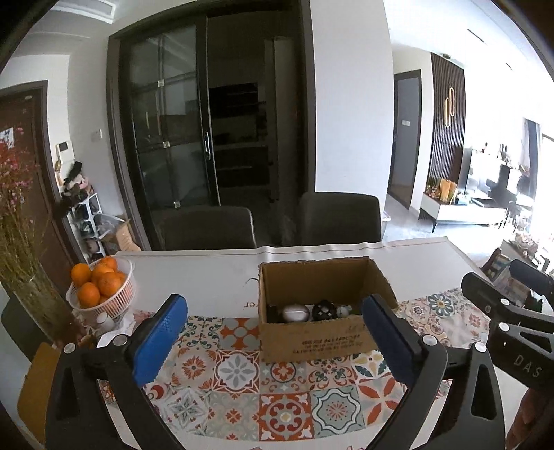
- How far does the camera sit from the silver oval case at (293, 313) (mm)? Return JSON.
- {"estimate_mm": 429}
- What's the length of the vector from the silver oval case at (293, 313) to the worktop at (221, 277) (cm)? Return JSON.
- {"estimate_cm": 27.1}
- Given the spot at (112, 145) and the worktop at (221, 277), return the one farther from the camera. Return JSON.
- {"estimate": "spot at (112, 145)"}
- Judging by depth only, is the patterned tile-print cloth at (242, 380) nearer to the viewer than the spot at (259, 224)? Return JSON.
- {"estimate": true}
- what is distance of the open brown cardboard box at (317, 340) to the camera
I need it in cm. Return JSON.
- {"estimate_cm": 32.0}
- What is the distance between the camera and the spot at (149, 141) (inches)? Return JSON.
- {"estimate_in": 53.0}
